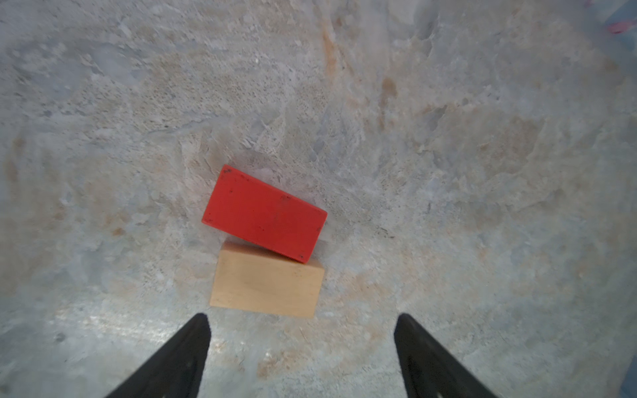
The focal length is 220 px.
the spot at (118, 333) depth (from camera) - 12.4 centimeters
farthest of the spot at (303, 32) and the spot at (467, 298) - the spot at (467, 298)
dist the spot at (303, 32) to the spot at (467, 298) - 21.6 centimeters
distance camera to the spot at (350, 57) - 13.4 centimeters
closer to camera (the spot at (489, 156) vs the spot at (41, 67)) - the spot at (41, 67)
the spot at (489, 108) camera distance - 16.2 centimeters
